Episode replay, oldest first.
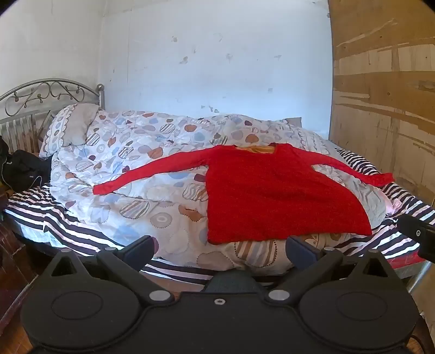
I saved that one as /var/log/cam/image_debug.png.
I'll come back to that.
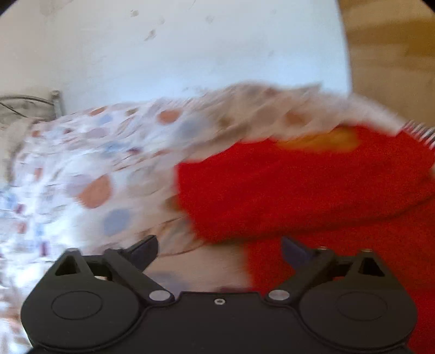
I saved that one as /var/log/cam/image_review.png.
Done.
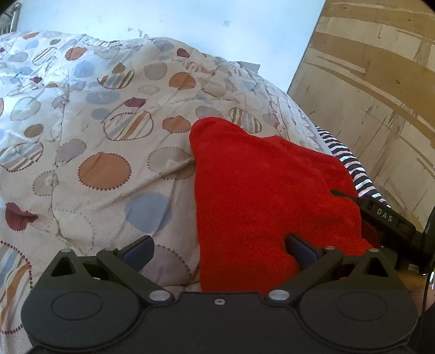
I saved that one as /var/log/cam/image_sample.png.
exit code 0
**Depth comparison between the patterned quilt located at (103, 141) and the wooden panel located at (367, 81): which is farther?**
The wooden panel

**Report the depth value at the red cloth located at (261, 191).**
16.4 cm

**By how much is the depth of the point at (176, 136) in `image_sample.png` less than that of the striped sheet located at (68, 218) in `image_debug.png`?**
19.8 cm

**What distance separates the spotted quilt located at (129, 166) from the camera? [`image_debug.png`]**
72.1 cm

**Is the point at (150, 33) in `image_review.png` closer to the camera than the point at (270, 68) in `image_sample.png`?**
Yes

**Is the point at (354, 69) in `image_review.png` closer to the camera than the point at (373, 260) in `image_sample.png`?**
No

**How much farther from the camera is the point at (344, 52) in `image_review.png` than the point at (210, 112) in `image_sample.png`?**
67.7 cm

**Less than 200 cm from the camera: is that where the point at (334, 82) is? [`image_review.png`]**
Yes

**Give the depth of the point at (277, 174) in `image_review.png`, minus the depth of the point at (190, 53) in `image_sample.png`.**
-27.4 cm

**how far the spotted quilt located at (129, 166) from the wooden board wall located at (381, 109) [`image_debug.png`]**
142.2 cm

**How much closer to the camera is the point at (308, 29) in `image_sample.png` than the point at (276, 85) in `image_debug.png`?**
57.4 cm

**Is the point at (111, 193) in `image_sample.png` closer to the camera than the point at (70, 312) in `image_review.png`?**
No

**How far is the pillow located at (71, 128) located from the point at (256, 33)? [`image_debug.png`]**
168.6 cm

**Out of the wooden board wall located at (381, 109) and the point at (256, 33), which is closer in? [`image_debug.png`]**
The wooden board wall located at (381, 109)

